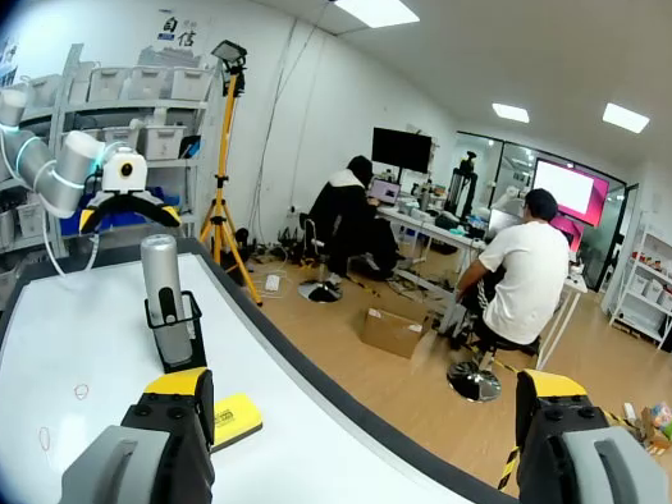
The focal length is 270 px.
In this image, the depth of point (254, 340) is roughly 433 millimeters.
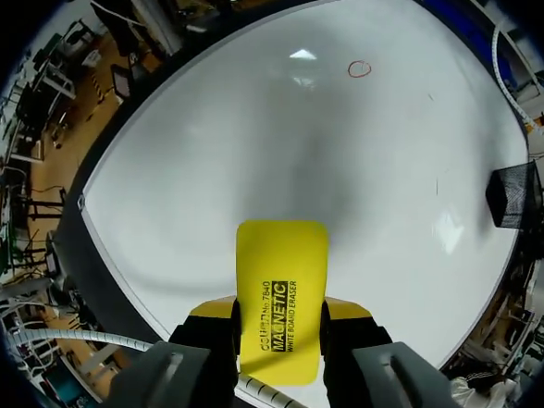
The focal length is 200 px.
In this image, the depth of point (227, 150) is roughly 172 millimeters.
